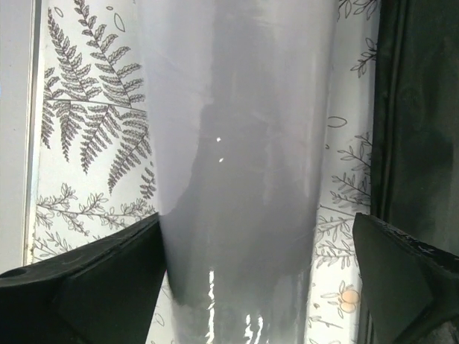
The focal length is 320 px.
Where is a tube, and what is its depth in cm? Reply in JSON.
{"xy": [237, 53], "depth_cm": 10.1}
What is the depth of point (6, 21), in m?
0.162
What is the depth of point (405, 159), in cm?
13.9
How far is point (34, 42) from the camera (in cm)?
16.2
